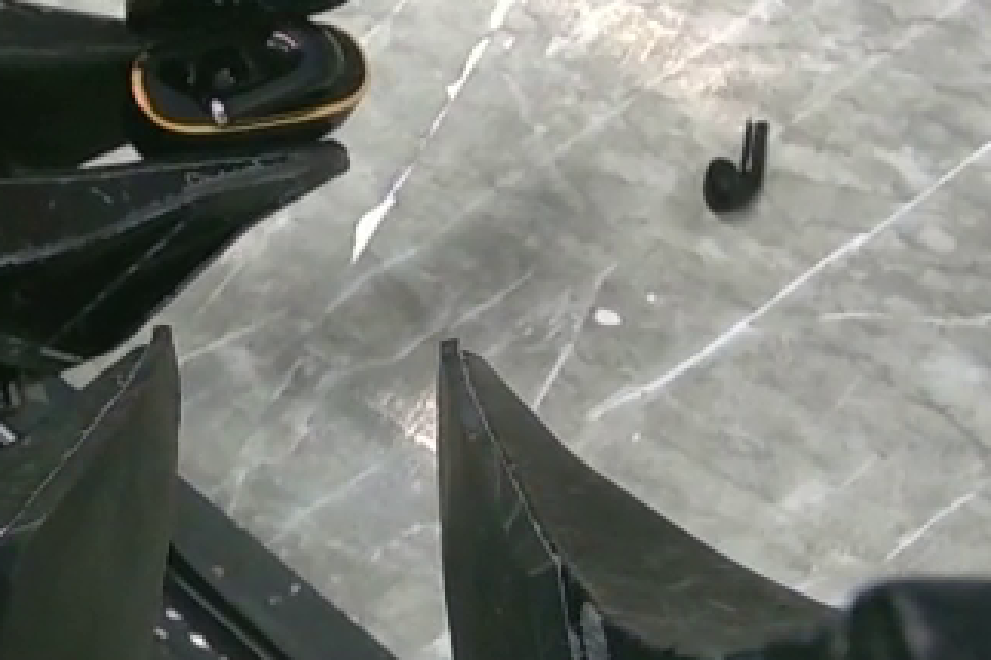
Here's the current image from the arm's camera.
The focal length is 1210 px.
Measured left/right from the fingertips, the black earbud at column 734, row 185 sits 12.1 cm right.
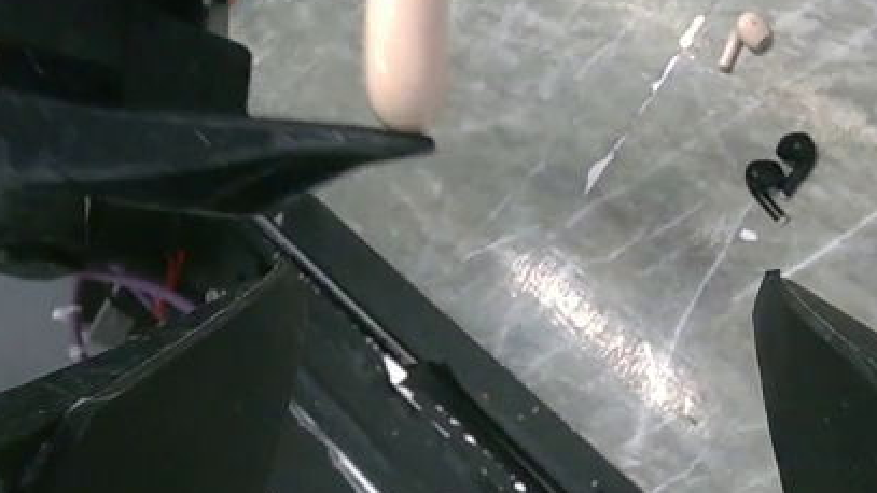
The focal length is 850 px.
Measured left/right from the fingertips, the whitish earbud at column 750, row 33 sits 10.1 cm right.
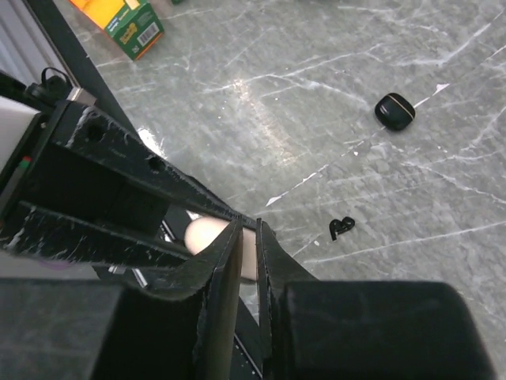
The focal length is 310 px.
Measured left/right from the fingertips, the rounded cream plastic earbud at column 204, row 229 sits 2.3 cm left.
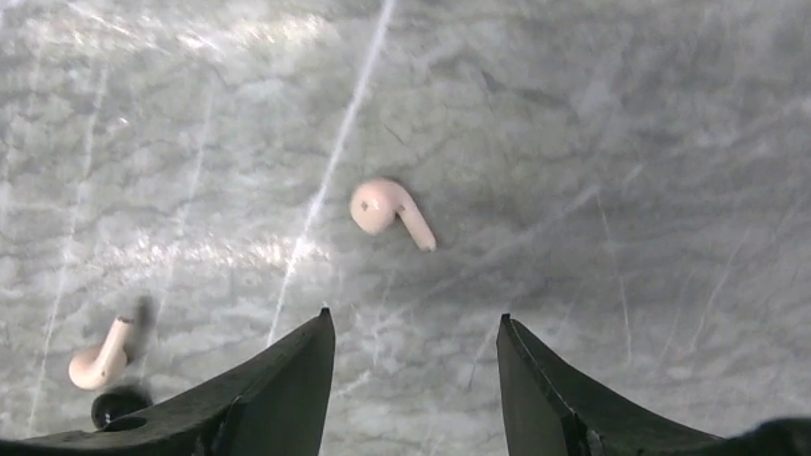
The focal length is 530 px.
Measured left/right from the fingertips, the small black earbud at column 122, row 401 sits 11.1 cm left.
